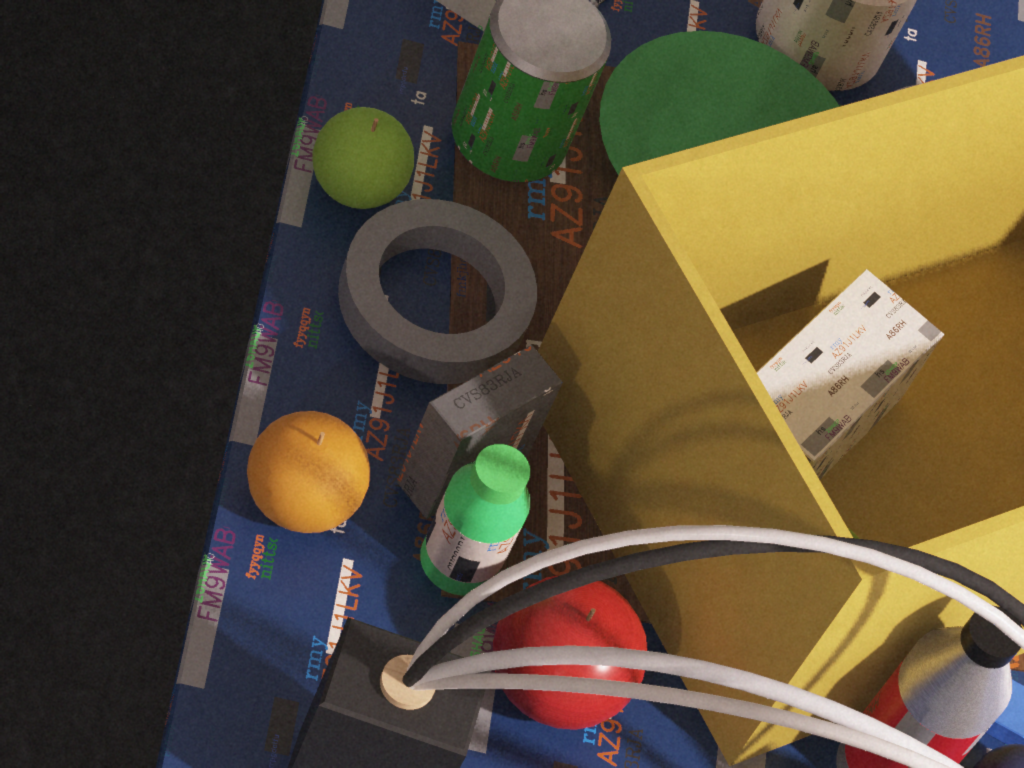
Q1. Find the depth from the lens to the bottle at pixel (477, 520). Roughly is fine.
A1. Approximately 1.6 m

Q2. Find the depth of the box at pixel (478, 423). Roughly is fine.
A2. Approximately 1.6 m

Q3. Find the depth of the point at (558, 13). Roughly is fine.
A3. Approximately 1.8 m

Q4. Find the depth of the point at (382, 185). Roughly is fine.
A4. Approximately 1.8 m

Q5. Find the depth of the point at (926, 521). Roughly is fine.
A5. Approximately 1.8 m

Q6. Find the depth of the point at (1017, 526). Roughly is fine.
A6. Approximately 1.5 m

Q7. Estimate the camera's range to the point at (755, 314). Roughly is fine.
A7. Approximately 1.8 m

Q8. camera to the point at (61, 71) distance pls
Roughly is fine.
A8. Approximately 2.9 m

